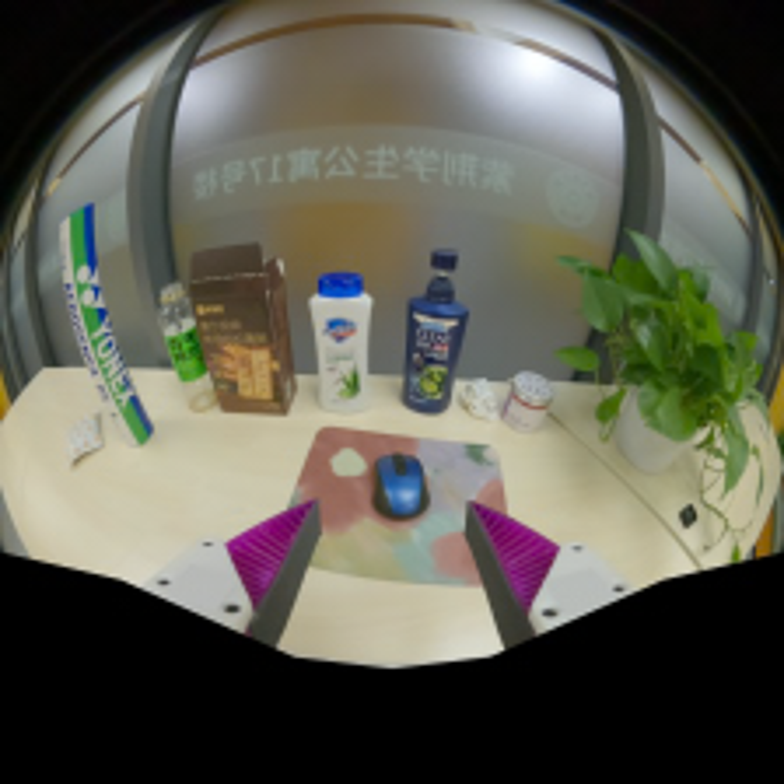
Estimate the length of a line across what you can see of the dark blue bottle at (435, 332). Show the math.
True size ~ 7.4 cm
Opposite edges: (406, 330), (462, 334)
Size in the image = sqrt((462 - 406)**2 + (334 - 330)**2) = 56 px
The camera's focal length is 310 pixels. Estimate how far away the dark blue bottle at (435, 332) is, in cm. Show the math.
Depth = focal length * true size / size in the image = 310 * 7.4 / 56 = 41.0 cm
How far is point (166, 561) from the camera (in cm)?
23.4
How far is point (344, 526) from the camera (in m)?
0.311
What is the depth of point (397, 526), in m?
0.315
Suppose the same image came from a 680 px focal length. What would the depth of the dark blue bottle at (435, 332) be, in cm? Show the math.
Depth = focal length * true size / size in the image = 680 * 7.4 / 56 = 89.9 cm
